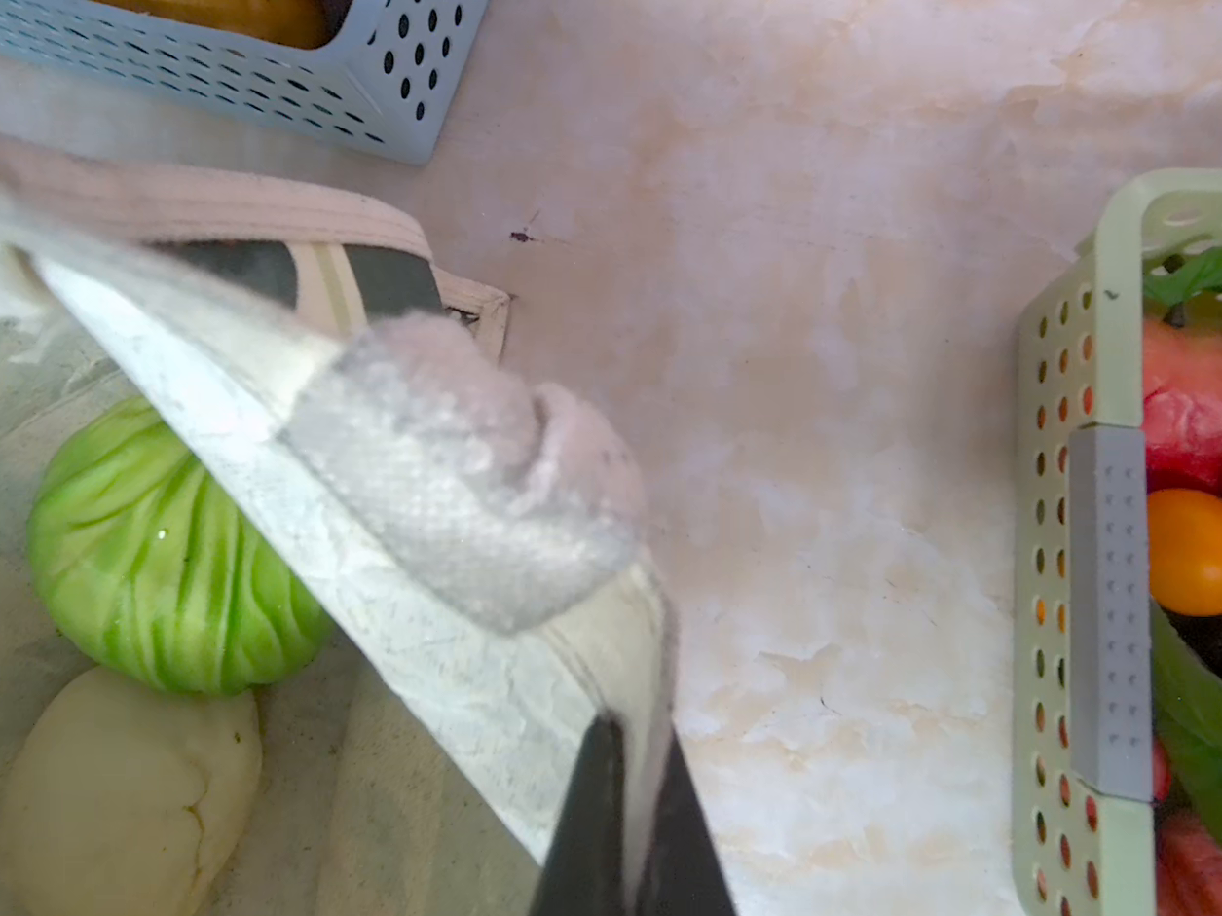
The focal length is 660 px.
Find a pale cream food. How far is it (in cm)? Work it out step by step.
Position in the image: (125, 815)
Opposite edges: (23, 745), (227, 860)
Apparent span = √((227 − 23)² + (860 − 745)²) = 234 px
Real span ≈ 6.6 cm
Distance = focal length × real span / apparent span = 660 × 6.6 / 234 = 18.6 cm
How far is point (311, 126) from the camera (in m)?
0.282
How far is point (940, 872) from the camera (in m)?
0.218
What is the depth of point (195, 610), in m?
0.187
